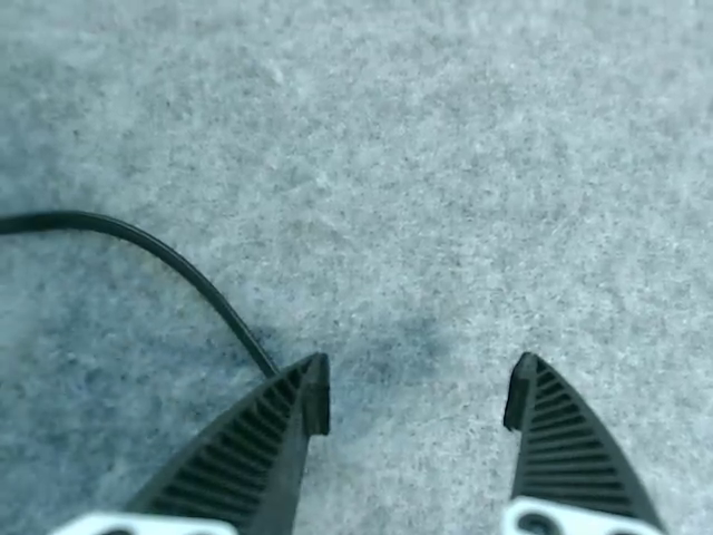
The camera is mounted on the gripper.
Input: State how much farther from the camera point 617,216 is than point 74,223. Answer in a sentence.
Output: My estimate is 2.5 centimetres.
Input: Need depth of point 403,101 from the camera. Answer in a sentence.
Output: I'd say 16.6 centimetres.
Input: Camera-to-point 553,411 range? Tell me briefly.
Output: 10.0 centimetres, roughly.
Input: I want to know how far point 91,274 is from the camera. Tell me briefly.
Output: 13.8 centimetres, roughly.
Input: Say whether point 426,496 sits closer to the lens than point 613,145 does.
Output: Yep.
